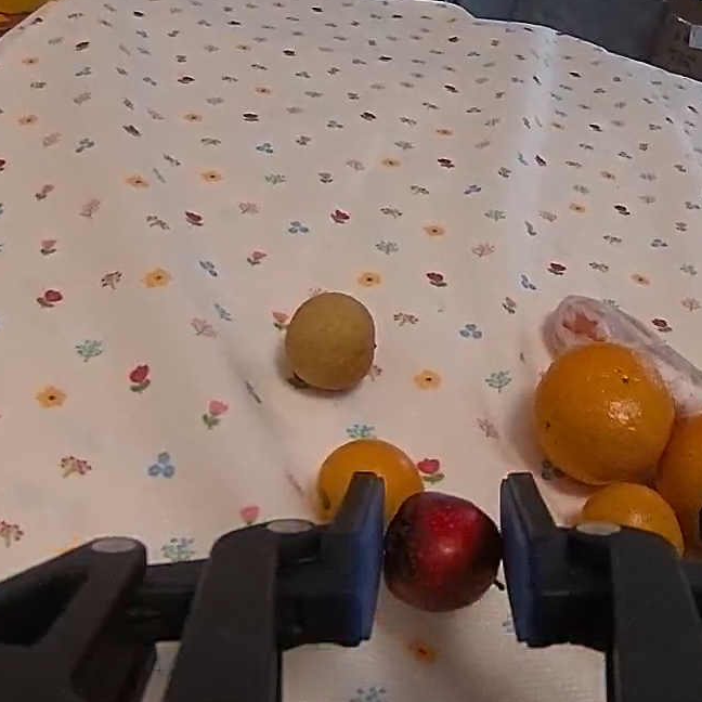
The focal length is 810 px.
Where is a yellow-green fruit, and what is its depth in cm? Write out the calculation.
Pixel: (332, 333)
Opposite edges: (324, 389), (335, 293)
Apparent size = √((335 − 324)² + (389 − 293)²) = 97 px
Physical size ≈ 2.7 cm
Depth = focal length × physical size / apparent size = 810 × 2.7 / 97 = 22.5 cm
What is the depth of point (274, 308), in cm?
24.8
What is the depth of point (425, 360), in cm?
24.5
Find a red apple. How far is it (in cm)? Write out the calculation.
Pixel: (440, 543)
Opposite edges: (422, 609), (459, 497)
Apparent size = √((459 − 422)² + (609 − 497)²) = 118 px
Physical size ≈ 2.0 cm
Depth = focal length × physical size / apparent size = 810 × 2.0 / 118 = 13.7 cm
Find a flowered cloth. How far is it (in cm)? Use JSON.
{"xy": [12, 347], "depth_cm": 20.2}
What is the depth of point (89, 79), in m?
0.30
